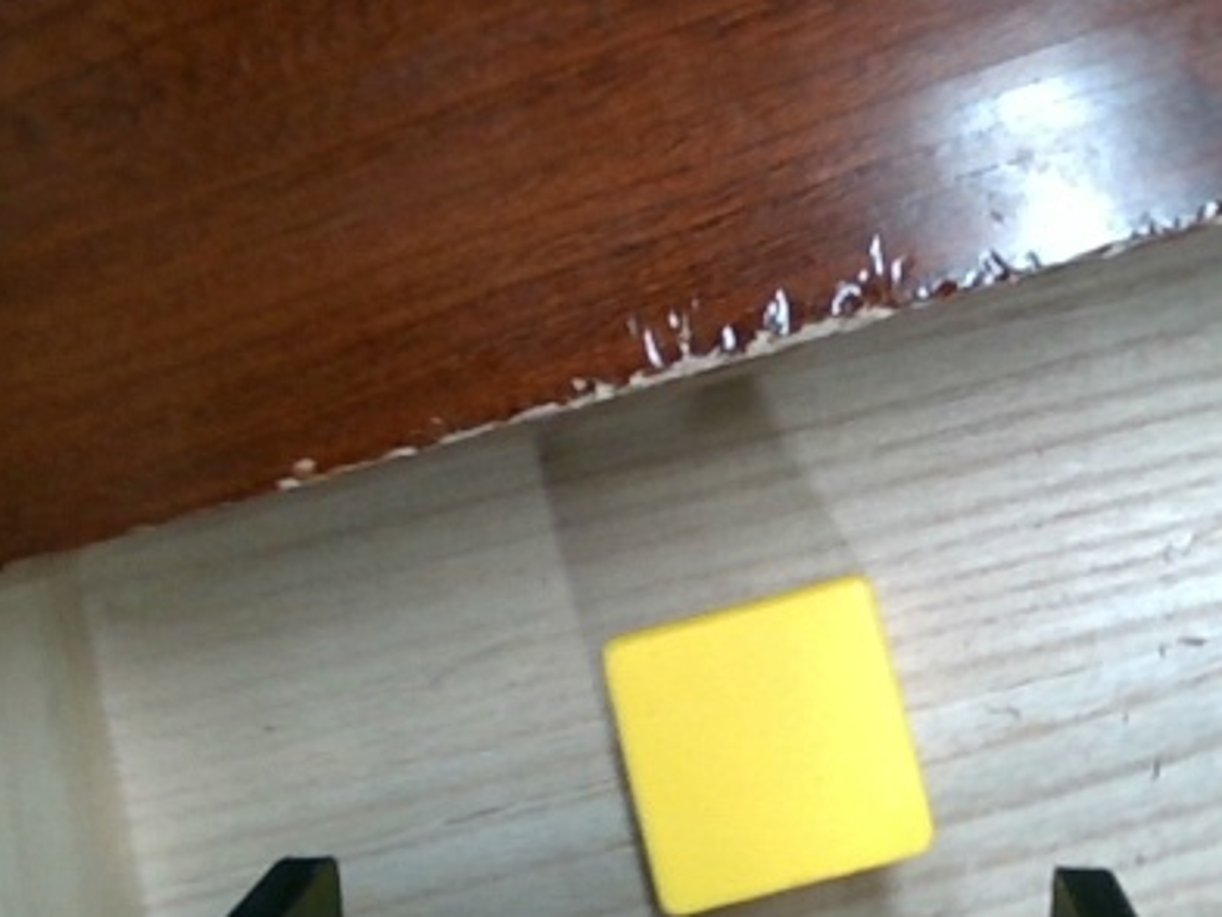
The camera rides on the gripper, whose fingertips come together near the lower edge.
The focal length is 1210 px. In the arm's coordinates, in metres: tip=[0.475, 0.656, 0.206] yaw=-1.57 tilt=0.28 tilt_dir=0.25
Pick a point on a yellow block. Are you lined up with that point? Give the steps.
Yellow block: at (762, 725)
Going straight down, the gripper lands at: (740, 842)
Offset right in the picture ≈ 0.003 m
Offset up in the picture ≈ 0.020 m
Picture right, in the arm's axes = (cos(yaw), sin(yaw)) = (cos(-1.57), sin(-1.57)) = (0.001, -1.000)
Picture up, in the arm's axes = (-sin(yaw), cos(yaw)) = (1.000, 0.001)
Move = offset right × picture right + offset up × picture up = 0.003 × (0.001, -1.000) + 0.020 × (1.000, 0.001) = (0.020, -0.003) m
New position = tip + move = (0.475, 0.656) + (0.020, -0.003) = (0.495, 0.653) m
Length of the move = √(0.020² + (-0.003)²) = 0.02022 m
Lined up (within 0.02 m)? 0.02022 ≥ 0.02, so no
